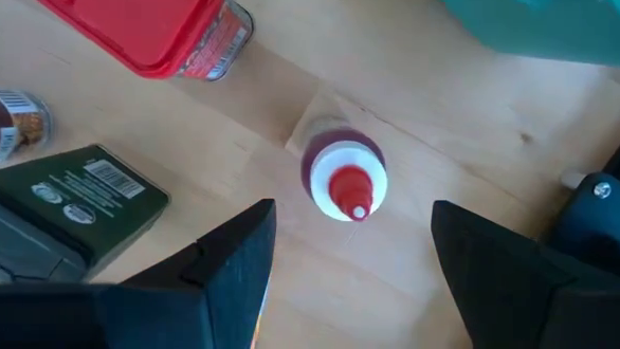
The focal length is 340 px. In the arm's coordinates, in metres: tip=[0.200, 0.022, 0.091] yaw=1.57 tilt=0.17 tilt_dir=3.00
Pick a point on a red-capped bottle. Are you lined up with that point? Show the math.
Red-capped bottle: pixel (344, 176)
Spot straight below the gripper: (358, 215)
Offset right in the image: about -0.004 m
Offset up in the image: about 0.011 m
Image right, in the arm's axes = (cos(yaw), sin(yaw)) = (cos(1.57), sin(1.57)) = (0.001, 1.000)
Image up, in the arm's axes = (-sin(yaw), cos(yaw)) = (-1.000, 0.001)
Move = offset right * image right + offset up * image up = -0.004 * (0.001, 1.000) + 0.011 * (-1.000, 0.001) = (-0.011, -0.004) m
Target = tip + move = (0.200, 0.022) + (-0.011, -0.004) = (0.189, 0.018) m
Length of the move = sqrt((-0.011)^2 + (-0.004)^2) = 0.012 m
Lined up (within 0.02 m)? 0.012 < 0.02, so yes
